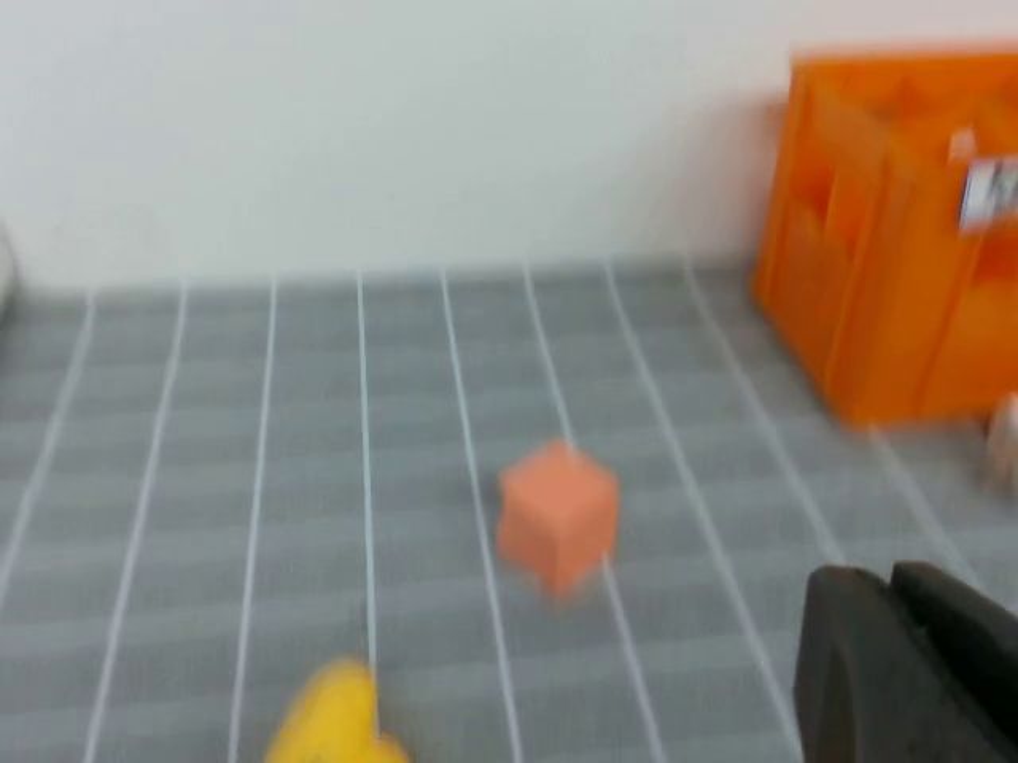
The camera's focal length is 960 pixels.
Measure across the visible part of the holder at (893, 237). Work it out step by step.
Physical span ~ 19.5 cm
Edge pixels: (885, 53), (885, 425)
Apparent span = 425 - 53 = 372 px
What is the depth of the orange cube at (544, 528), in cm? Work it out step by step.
Physical span ~ 5.6 cm
Edge pixels: (516, 565), (596, 463)
Apparent span = sqrt((596 - 516)**2 + (565 - 463)**2) = 130 px
Depth = focal length * physical span / apparent span = 960 * 5.6 / 130 = 41.4 cm
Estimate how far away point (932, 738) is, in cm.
7.6
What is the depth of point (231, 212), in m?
0.554
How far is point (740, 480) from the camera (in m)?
0.449
